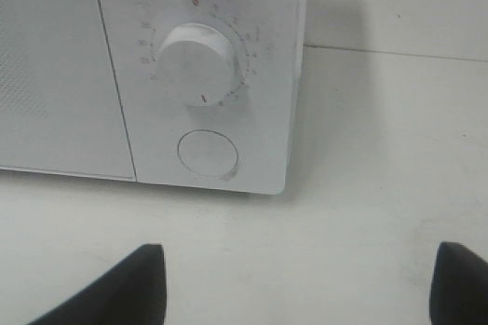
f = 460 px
1. In the direction the gripper is pointing, would moving 10 inches leave the fingertips short of the microwave seen at (150, 61)? (yes/no)
No.
2. Tell me: right or left, which direction moves the gripper away from the round button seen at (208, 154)?
Right.
3. With respect to the round button seen at (208, 154), what is the relative position of the microwave seen at (150, 61) along the camera's left/right, up/down and forward/back axes?
0.9 inches left; 1.9 inches up; 1.4 inches back.
